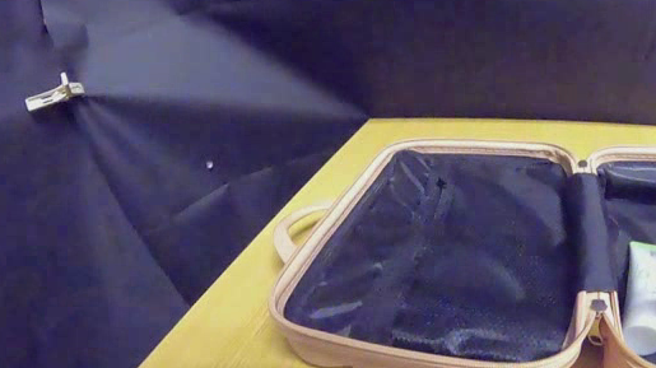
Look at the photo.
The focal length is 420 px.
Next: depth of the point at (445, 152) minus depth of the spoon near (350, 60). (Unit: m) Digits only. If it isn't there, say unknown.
unknown
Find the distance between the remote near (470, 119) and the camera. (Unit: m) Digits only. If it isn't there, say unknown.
unknown
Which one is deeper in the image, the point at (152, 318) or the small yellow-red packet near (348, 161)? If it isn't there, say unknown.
unknown
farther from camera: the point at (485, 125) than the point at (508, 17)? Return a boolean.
true
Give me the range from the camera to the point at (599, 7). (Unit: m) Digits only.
0.388
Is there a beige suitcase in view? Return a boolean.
true
